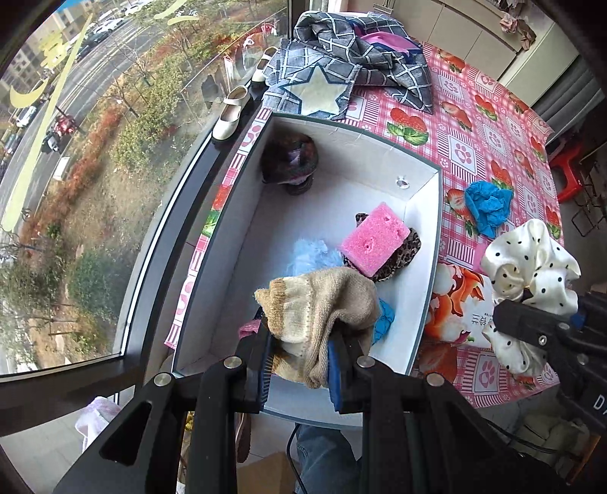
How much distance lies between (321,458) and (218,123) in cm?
97.3

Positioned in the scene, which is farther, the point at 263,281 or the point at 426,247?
the point at 263,281

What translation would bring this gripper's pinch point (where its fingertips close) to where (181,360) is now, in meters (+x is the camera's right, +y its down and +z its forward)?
(-0.104, 0.056, 0.046)

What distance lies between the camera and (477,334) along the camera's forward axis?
0.212 metres

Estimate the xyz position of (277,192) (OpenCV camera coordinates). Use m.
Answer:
(-0.027, -0.089, 0.302)

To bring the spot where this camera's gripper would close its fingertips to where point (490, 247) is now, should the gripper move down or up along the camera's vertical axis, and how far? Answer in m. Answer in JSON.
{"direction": "up", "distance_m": 0.041}

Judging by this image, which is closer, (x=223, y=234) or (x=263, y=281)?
(x=223, y=234)

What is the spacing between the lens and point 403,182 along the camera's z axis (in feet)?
0.877

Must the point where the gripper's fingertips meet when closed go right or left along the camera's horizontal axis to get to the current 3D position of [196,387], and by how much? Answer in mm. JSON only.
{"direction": "left", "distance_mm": 35}

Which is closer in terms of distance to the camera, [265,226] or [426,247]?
[426,247]

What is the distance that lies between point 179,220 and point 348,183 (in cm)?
58.2

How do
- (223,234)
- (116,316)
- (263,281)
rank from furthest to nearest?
(116,316) > (263,281) > (223,234)

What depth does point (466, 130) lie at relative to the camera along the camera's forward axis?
345 millimetres

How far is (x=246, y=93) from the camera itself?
2.165 feet

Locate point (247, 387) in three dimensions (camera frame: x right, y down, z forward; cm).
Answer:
(-1.7, 4.3, 6.8)

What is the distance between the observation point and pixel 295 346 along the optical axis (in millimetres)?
97

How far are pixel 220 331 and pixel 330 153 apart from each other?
0.850 ft

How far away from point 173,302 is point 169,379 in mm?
707

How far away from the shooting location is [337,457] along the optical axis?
31.8 centimetres

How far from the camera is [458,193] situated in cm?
31.5

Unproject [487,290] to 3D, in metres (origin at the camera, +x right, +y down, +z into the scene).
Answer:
(0.242, 0.040, 0.223)

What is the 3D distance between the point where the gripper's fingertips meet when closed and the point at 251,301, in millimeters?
157

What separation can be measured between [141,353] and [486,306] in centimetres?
88.1

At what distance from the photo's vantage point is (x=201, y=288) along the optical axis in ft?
0.634

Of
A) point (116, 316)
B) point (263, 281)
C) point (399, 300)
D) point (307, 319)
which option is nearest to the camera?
point (307, 319)

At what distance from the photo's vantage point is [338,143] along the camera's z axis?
0.247m

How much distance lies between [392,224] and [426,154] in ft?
0.692
